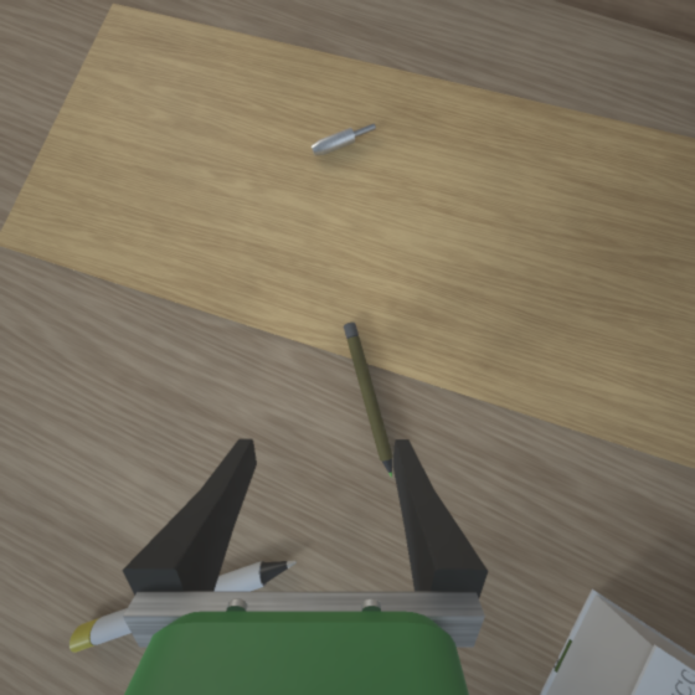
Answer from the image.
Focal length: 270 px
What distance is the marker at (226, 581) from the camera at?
About 6.4 inches.
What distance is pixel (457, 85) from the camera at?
About 8.1 inches.
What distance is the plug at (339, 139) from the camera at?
About 7.7 inches.
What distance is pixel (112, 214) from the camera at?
About 8.0 inches.
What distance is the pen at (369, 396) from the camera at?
About 6.7 inches.
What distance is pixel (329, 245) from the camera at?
About 7.6 inches.
